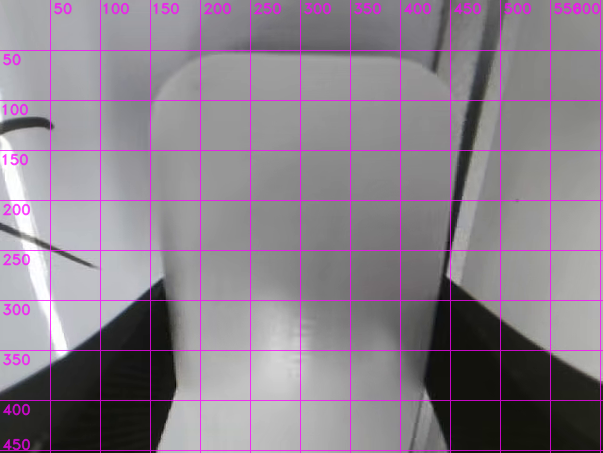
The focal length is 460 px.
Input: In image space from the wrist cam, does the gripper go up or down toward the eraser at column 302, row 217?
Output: Up
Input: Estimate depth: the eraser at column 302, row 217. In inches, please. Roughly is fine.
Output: Around 4 inches
